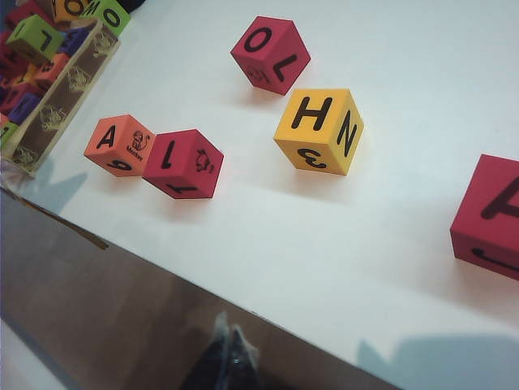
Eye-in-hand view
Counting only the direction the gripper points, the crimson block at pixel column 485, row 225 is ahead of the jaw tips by 10.3 cm.
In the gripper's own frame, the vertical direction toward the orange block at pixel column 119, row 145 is down.
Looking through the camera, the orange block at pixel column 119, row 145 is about 40.2 cm away.
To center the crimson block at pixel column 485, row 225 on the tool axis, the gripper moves 12.7 cm right and 3.8 cm down.
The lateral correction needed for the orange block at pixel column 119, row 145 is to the left.
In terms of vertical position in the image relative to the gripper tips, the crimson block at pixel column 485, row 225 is further up.
